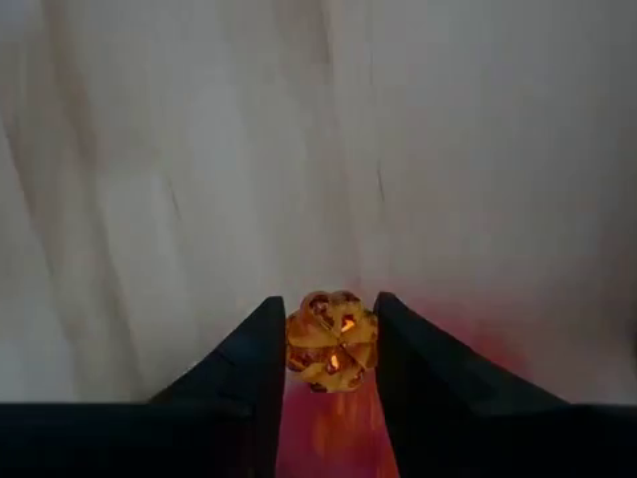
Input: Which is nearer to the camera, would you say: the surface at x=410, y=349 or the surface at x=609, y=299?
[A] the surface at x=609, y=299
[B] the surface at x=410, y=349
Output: [B]
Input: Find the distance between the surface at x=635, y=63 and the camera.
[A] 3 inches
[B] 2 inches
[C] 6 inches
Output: [C]
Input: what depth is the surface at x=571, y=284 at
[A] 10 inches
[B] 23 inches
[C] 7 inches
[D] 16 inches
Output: [C]
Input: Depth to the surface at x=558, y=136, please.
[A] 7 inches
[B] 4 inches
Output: [A]
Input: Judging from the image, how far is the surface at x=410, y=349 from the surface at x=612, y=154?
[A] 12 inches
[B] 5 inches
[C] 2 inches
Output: [B]
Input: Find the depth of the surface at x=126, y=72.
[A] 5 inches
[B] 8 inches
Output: [B]
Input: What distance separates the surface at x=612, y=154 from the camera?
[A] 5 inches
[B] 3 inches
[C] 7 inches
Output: [C]
